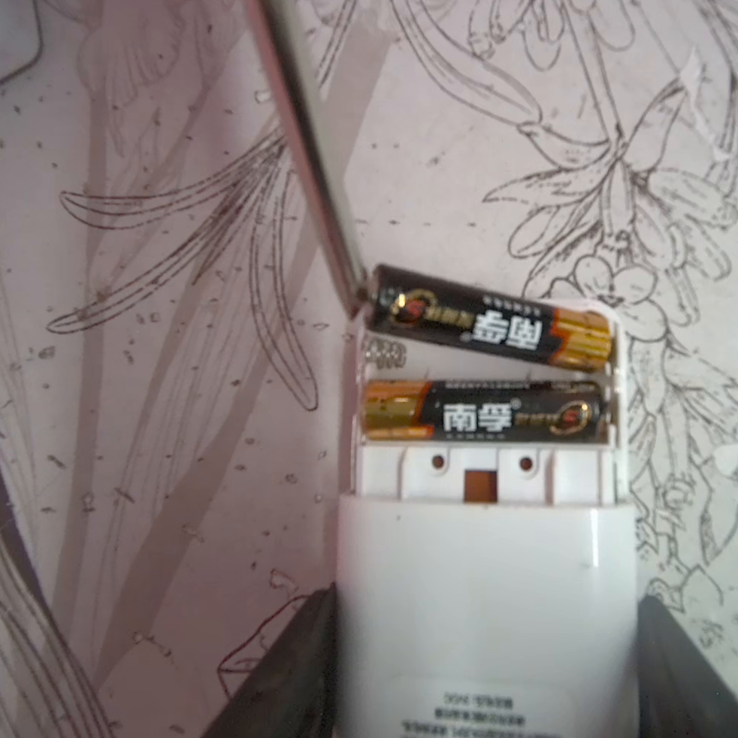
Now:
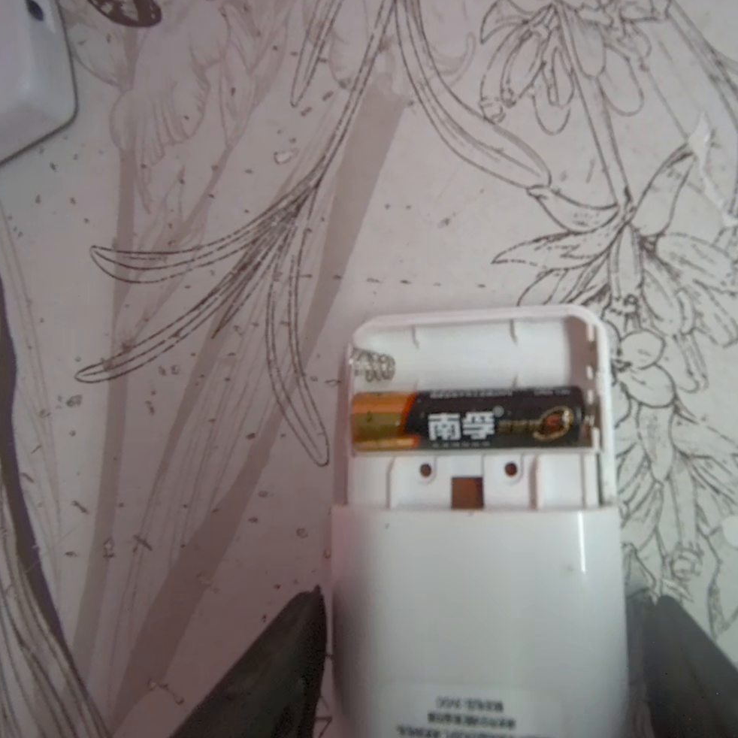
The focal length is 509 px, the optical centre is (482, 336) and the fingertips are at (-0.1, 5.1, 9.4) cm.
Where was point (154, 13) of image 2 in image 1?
out of view
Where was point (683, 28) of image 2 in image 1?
out of view
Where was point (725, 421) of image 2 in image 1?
[717, 353]
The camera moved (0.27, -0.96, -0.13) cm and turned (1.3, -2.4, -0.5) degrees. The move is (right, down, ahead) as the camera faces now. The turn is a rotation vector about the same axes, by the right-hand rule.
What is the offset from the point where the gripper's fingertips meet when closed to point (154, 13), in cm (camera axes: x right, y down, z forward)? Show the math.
Match in image 1: out of view, so can't triangulate
Estimated depth ~ 13.9 cm
Right of the camera ~ -9.0 cm
Down from the camera ~ -8.3 cm
From the fingertips = (right, down, depth) - fingertips = (-9.0, -8.3, 13.9) - (-0.1, 5.1, 9.4) = (-8.9, -13.4, 4.5) cm
Would the fingertips close on that exact spot? no
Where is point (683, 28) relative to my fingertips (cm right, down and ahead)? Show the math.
Match in image 1: out of view, so can't triangulate
Estimated depth ~ 11.0 cm
Right of the camera ~ 4.4 cm
Down from the camera ~ -6.3 cm
From the fingertips = (right, down, depth) - fingertips = (4.4, -6.3, 11.0) - (-0.1, 5.1, 9.4) = (4.5, -11.4, 1.6) cm
Would the fingertips close on that exact spot? no
